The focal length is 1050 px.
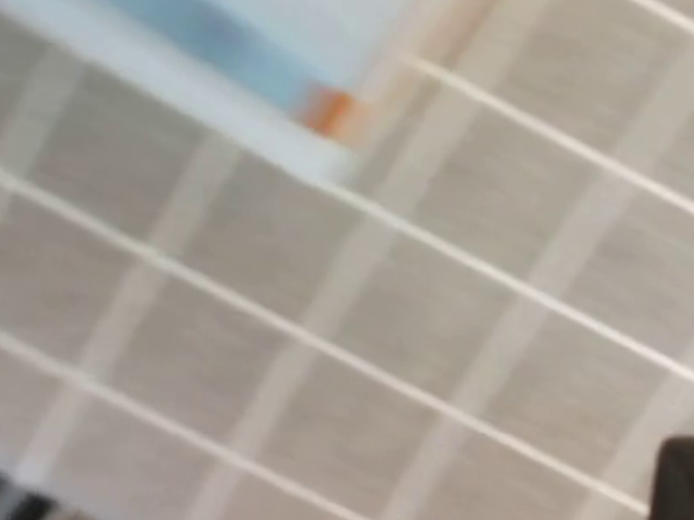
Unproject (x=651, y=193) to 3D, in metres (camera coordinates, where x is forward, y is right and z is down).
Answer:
(0.290, 0.083, -0.018)

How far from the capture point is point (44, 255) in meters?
0.294

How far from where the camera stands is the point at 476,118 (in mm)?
286

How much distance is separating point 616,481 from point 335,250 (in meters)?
0.105

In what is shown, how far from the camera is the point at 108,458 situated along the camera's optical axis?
12.10 inches

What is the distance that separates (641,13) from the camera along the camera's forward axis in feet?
0.918

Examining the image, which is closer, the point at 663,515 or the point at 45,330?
the point at 663,515

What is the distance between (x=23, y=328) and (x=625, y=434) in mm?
174

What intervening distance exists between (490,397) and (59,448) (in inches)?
4.94

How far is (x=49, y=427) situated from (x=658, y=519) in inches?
8.81

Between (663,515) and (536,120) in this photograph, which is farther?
(536,120)

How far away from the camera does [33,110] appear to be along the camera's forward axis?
0.285 meters

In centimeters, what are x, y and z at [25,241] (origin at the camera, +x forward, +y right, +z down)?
(29.3, -9.0, -0.5)

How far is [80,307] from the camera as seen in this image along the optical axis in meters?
0.297

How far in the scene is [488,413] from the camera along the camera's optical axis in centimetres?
30.4

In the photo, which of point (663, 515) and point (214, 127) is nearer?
point (663, 515)

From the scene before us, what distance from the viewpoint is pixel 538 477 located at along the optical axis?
0.308m

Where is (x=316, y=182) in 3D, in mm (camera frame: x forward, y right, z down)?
(289, -8, -21)

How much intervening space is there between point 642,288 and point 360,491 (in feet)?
0.326

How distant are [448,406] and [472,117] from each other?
0.272ft

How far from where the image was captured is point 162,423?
0.305 m
